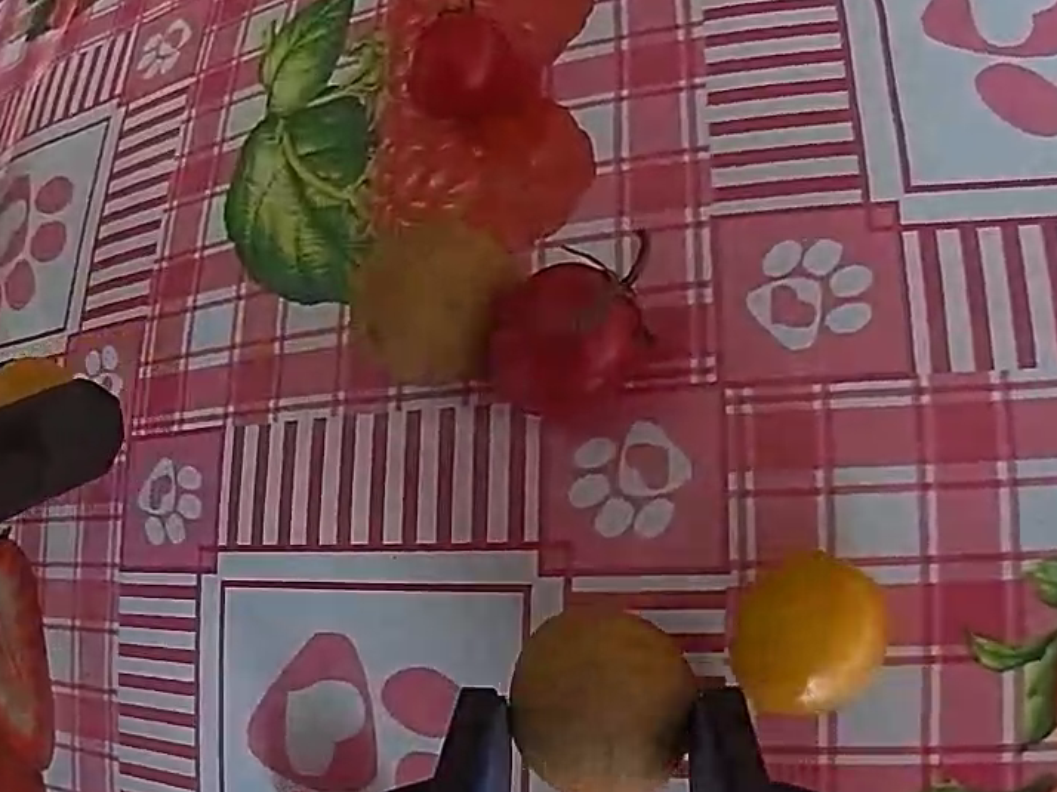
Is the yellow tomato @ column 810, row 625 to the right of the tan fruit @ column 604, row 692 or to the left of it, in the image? right
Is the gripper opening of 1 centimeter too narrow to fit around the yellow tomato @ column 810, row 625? yes
